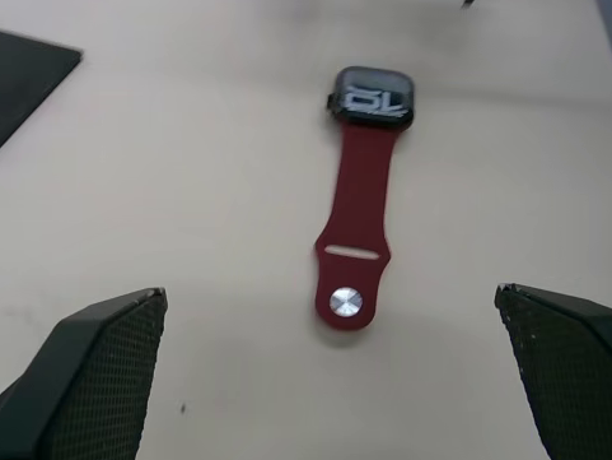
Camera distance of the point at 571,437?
78 mm

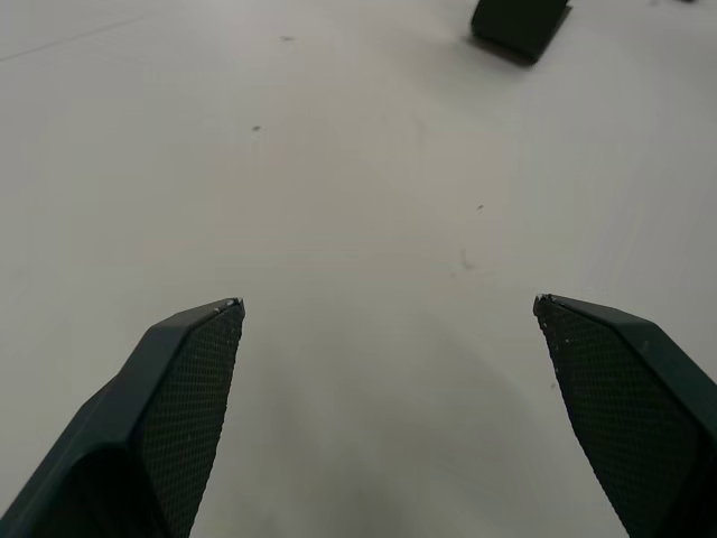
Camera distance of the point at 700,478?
58 mm

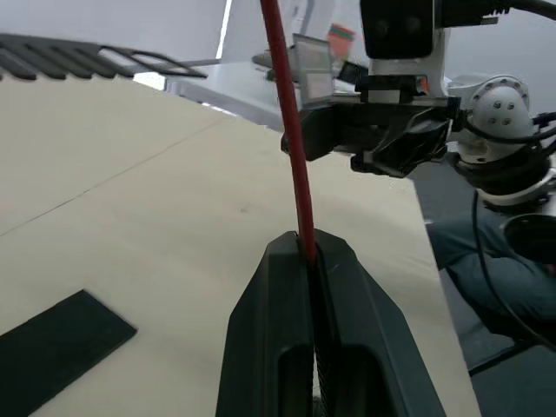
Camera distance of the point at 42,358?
196 mm

